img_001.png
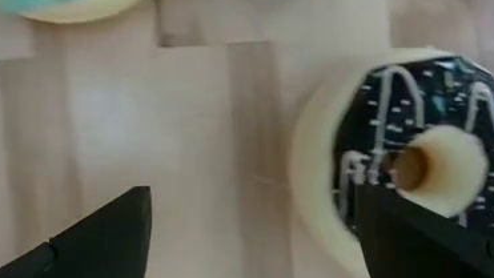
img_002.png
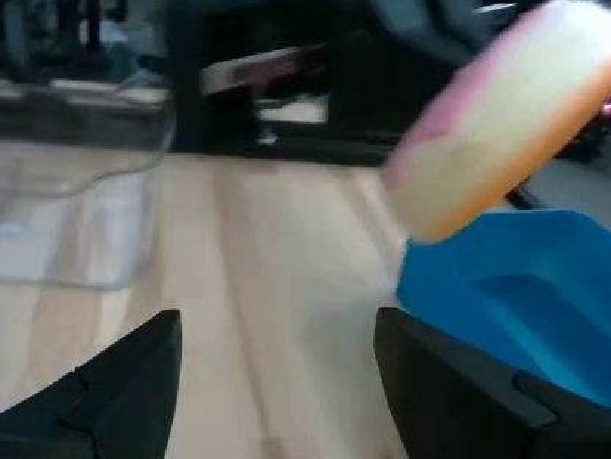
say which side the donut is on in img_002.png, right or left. Right
